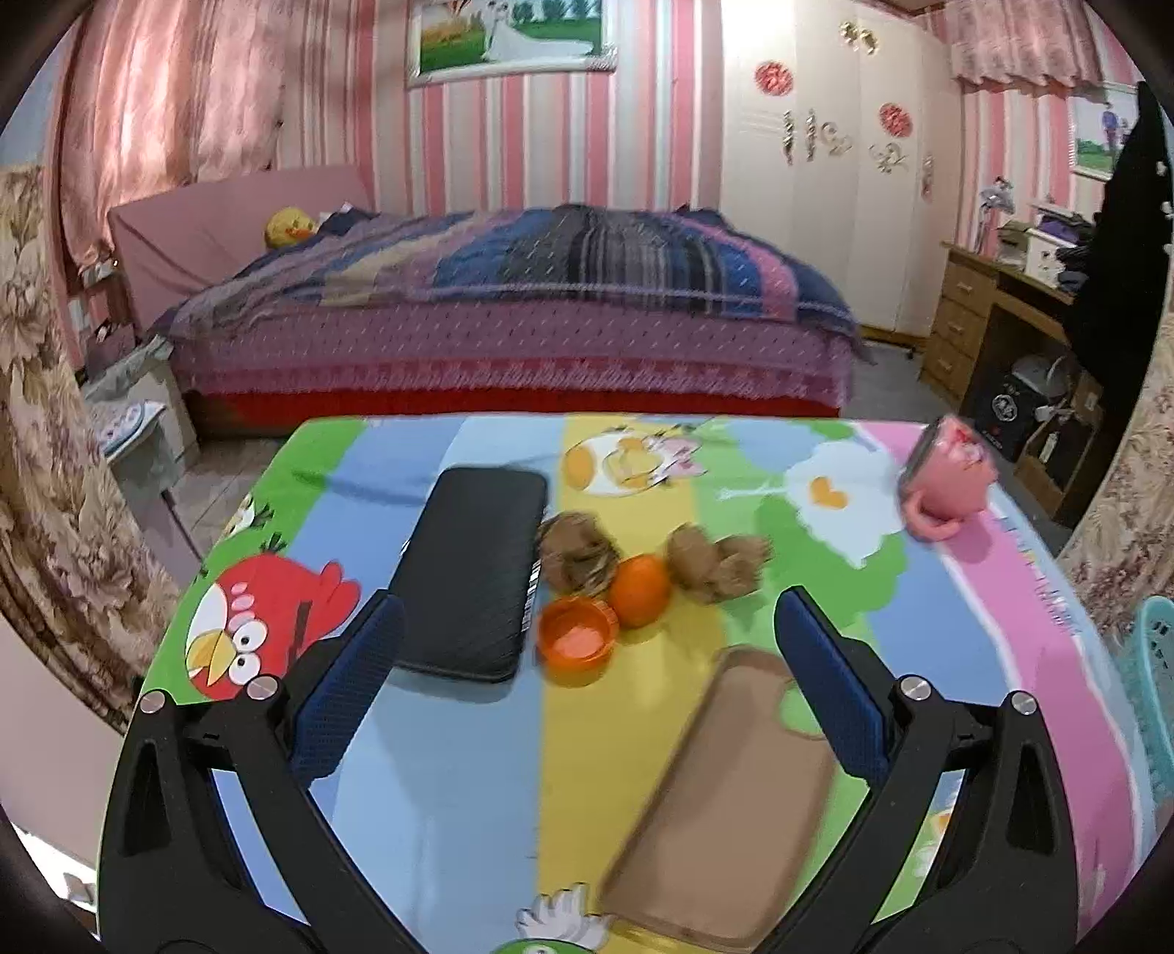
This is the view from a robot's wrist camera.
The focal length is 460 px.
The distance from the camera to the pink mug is 10 in.
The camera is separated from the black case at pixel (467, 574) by 9 in.
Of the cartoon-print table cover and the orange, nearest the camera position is the cartoon-print table cover.
